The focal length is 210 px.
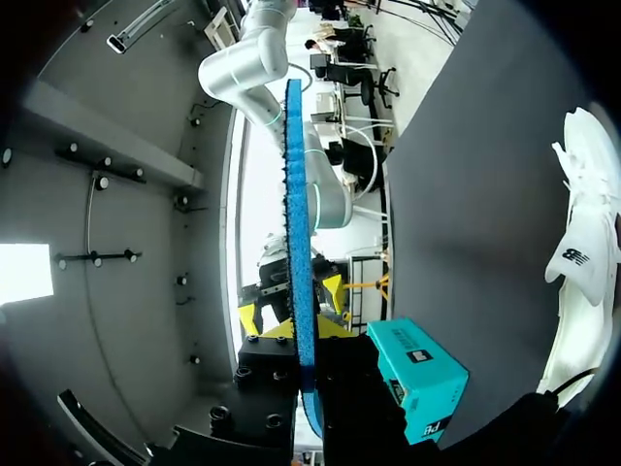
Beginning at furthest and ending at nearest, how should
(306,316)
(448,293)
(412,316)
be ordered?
(412,316) > (448,293) > (306,316)

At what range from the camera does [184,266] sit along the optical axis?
2.89 m

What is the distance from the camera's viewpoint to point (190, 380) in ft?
8.07

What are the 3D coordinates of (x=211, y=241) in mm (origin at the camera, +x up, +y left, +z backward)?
(-48, 1556, -3014)

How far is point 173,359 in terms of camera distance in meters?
2.23

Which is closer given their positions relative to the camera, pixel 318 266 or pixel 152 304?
pixel 318 266

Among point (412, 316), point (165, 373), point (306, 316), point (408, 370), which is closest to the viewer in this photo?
point (306, 316)

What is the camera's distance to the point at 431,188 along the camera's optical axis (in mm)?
496

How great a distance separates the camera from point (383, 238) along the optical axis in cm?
307.8

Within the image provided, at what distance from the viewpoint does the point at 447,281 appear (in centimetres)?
41.5

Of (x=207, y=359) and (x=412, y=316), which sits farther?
(x=207, y=359)

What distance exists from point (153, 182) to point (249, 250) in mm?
1885

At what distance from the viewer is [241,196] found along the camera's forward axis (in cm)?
331.6

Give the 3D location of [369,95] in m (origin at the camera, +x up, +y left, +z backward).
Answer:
(1.961, -0.832, -2.234)

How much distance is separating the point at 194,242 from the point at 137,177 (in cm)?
152.9

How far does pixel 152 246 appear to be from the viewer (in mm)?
2172

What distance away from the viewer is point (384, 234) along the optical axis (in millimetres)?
3109

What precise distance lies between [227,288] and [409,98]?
3.61m

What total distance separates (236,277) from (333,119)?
304.9 cm

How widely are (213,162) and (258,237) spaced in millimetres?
1506

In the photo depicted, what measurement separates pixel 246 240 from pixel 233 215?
0.49 meters

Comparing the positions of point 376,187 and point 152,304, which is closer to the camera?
point 152,304

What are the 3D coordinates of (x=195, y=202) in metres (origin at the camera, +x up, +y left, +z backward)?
(0.593, 1.874, -2.997)
